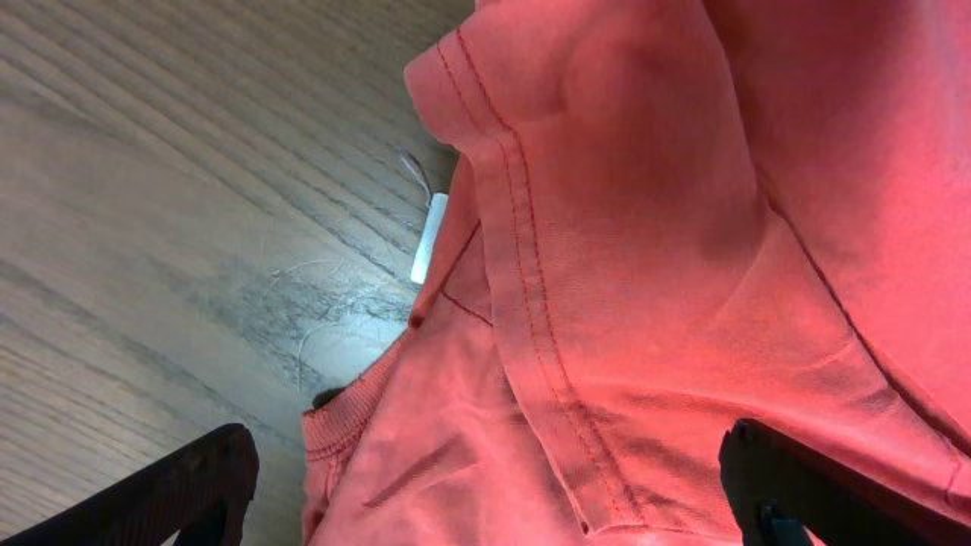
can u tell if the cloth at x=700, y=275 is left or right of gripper right
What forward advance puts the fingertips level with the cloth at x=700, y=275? 7.4cm
